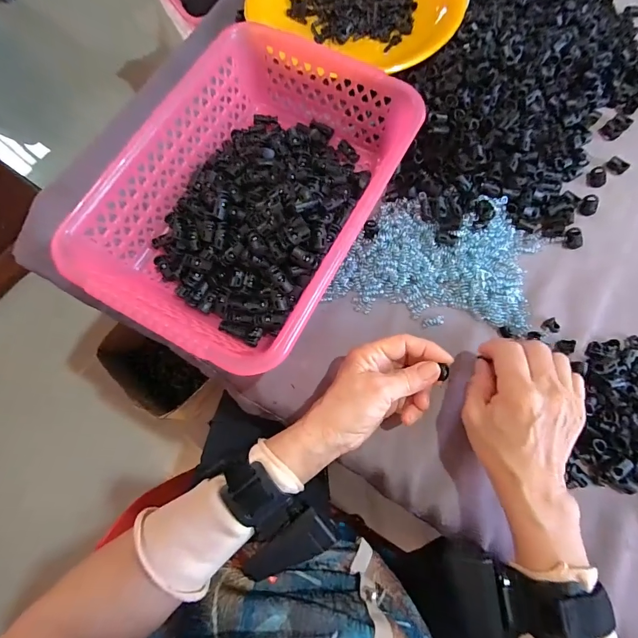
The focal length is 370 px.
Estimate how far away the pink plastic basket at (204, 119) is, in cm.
34.8
